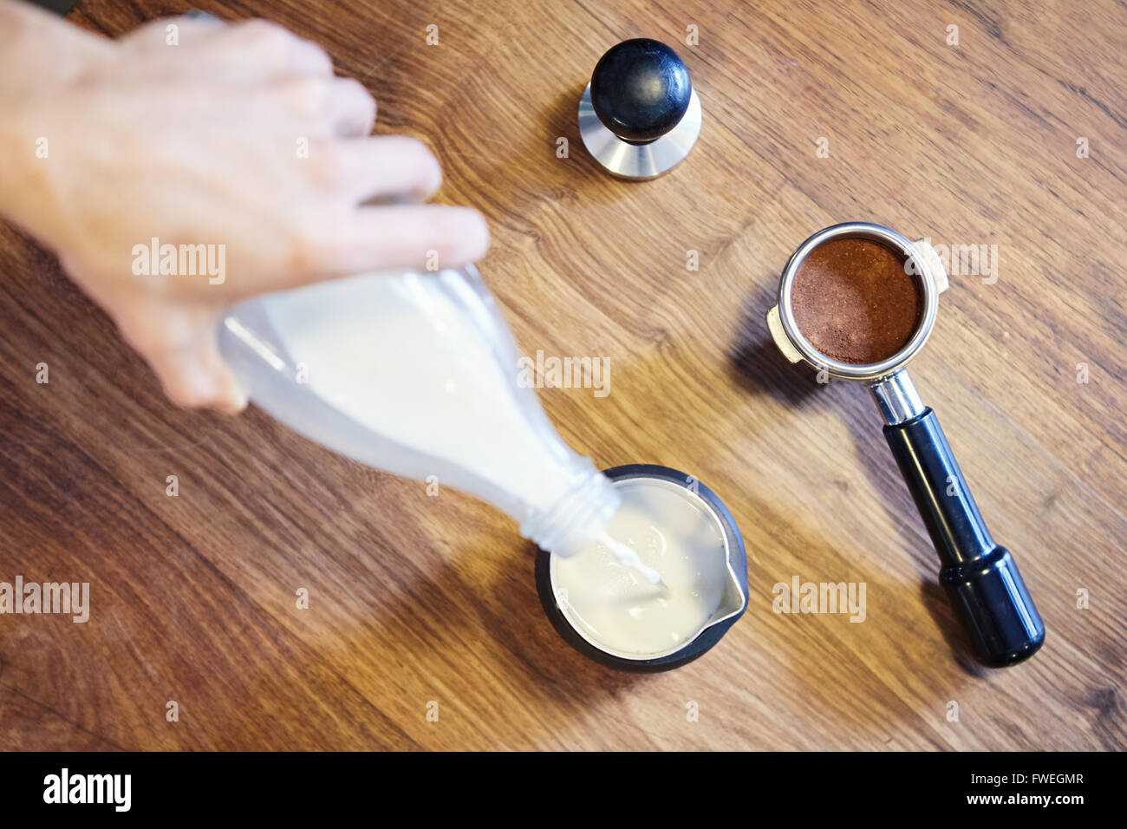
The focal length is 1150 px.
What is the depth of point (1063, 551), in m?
0.579
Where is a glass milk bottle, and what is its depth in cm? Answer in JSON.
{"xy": [418, 391], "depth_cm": 40.9}
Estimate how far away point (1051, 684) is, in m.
0.573
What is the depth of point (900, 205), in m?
0.583
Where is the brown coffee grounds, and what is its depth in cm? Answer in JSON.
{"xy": [856, 300], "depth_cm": 54.3}
